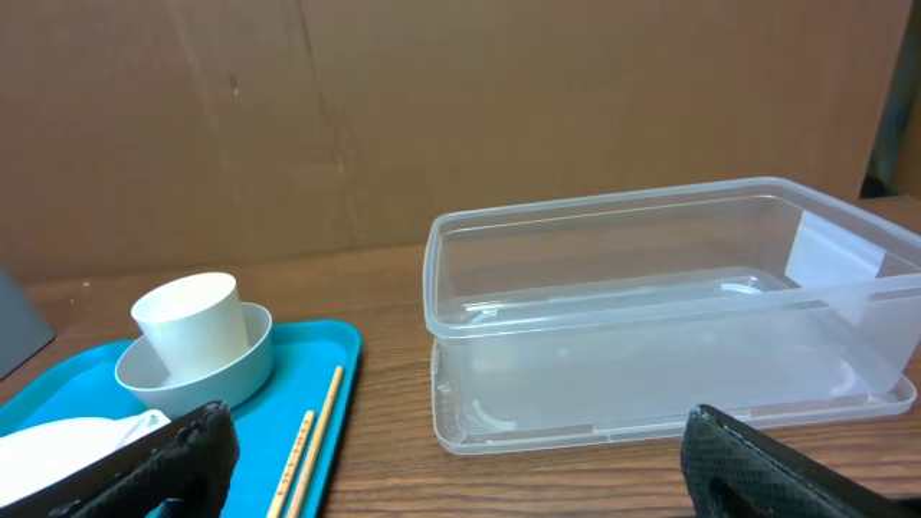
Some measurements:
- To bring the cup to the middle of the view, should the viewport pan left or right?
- left
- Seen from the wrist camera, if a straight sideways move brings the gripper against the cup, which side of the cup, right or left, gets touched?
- right
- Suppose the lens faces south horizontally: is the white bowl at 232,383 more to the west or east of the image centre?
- east
